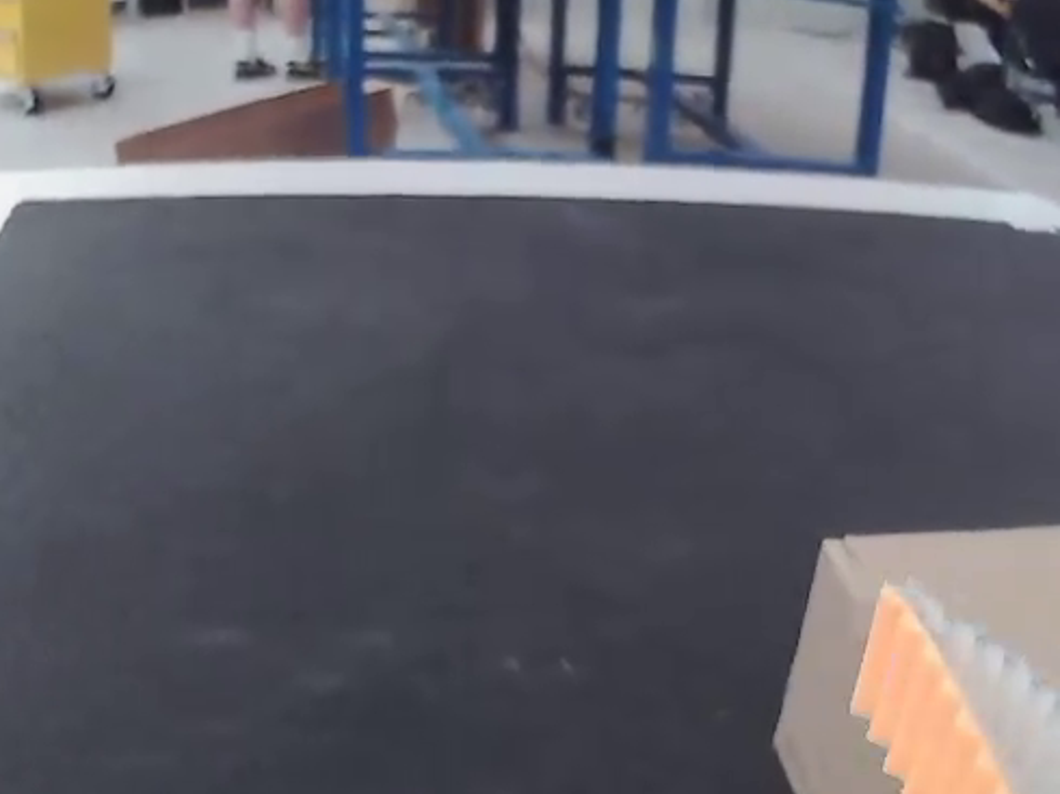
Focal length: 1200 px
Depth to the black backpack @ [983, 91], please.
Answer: The photo places the black backpack @ [983, 91] at a depth of 549.9 centimetres.
